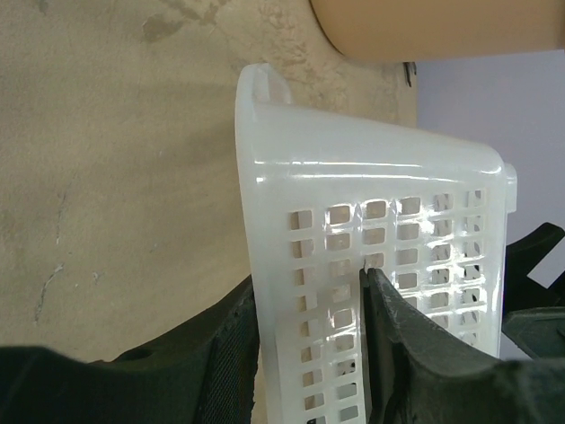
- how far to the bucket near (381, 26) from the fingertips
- 12.0 in
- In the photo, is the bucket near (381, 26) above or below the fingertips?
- above
